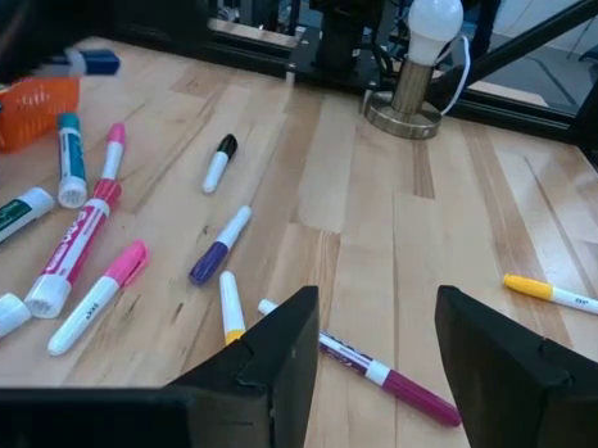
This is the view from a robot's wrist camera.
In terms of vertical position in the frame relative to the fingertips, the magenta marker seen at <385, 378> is further down.
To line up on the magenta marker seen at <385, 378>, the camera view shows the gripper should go down.
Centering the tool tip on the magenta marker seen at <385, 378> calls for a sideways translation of 1.4 centimeters right.
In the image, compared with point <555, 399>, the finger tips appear higher.
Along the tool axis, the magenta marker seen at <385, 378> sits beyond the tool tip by 9.9 centimeters.
